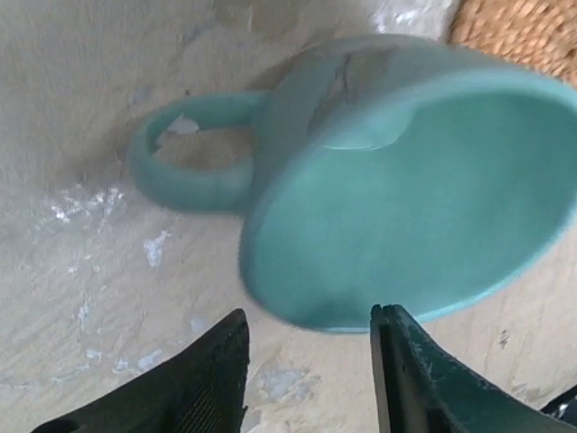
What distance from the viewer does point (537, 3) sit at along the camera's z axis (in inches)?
7.17

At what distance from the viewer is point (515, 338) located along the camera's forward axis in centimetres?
28.7

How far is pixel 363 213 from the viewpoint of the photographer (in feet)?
0.529

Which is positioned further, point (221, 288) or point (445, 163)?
point (221, 288)

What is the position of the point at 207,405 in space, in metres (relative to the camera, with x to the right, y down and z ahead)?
(-0.014, 0.034, 0.102)

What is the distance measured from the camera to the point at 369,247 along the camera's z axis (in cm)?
16.0

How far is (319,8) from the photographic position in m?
0.162

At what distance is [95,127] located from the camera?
0.158 m

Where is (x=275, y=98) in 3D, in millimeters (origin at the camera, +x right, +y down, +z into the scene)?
(-3, -34, 160)

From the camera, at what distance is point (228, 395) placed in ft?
0.396

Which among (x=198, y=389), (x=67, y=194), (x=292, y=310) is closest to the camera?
(x=198, y=389)

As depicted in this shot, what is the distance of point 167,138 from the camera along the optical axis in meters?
0.166

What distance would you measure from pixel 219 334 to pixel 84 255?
7.3 cm

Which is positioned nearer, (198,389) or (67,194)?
(198,389)

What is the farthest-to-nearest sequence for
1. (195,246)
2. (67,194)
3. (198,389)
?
(195,246) → (67,194) → (198,389)

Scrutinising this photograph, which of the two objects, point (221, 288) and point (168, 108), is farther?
point (221, 288)

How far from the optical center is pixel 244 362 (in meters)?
0.142

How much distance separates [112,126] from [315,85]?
0.194 feet

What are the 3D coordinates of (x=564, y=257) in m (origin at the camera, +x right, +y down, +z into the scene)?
(0.141, 0.021, 0.268)

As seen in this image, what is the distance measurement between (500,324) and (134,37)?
0.220 metres

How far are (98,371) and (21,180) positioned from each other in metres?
0.076

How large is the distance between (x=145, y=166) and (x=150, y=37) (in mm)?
35

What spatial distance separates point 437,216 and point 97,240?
10.4 centimetres
